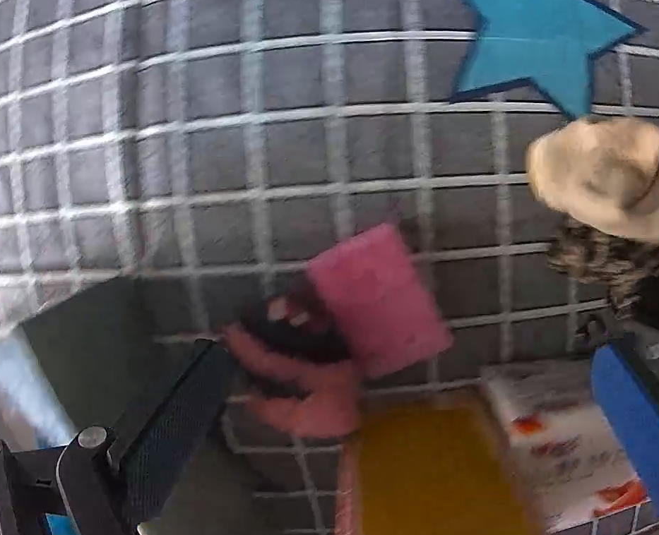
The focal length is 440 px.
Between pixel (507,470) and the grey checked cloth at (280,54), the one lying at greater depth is the grey checked cloth at (280,54).
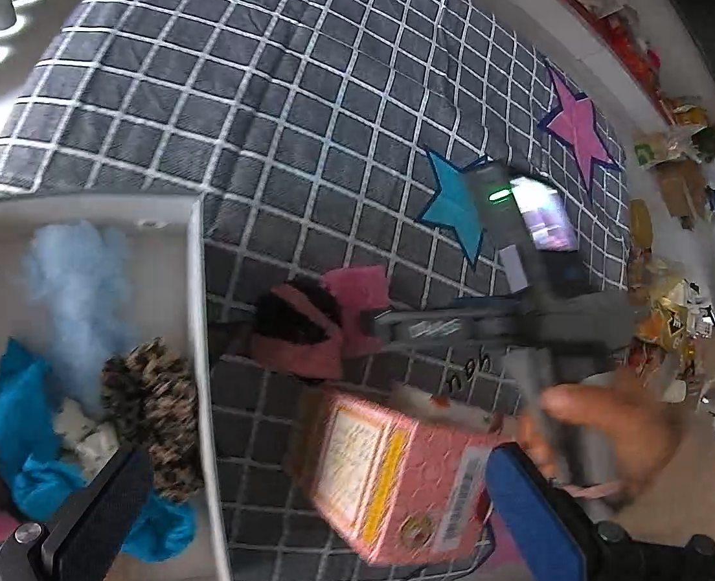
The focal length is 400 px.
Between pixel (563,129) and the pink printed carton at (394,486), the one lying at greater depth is pixel (563,129).
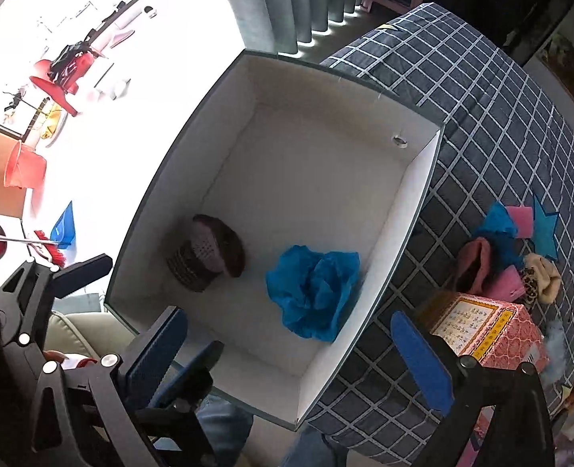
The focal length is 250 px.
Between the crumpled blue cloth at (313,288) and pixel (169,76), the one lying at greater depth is pixel (169,76).
